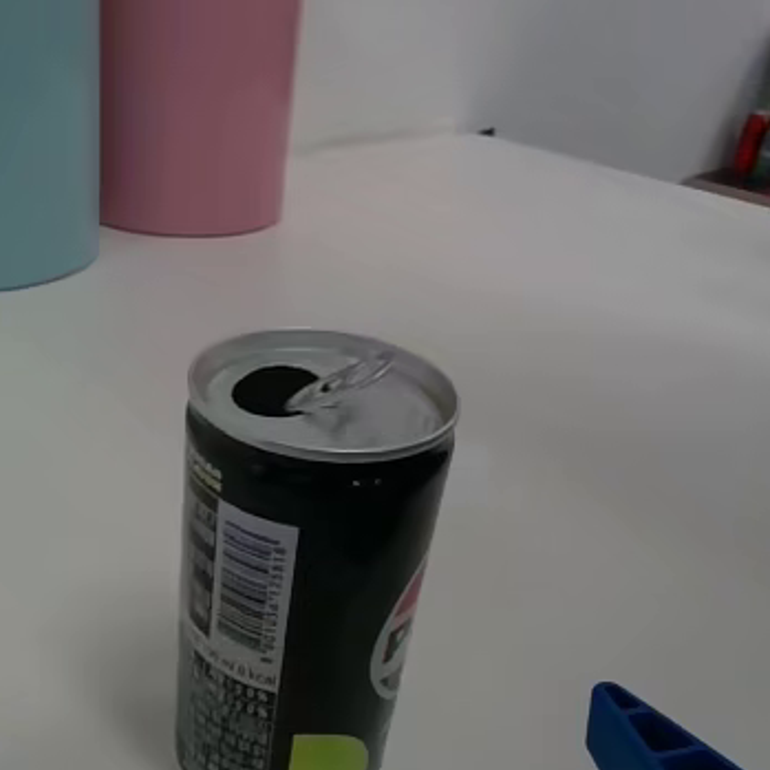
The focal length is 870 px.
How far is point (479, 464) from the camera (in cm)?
34.8
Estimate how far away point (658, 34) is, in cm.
114.6
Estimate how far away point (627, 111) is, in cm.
117.8
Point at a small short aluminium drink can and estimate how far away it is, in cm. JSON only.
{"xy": [316, 576], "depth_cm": 15.9}
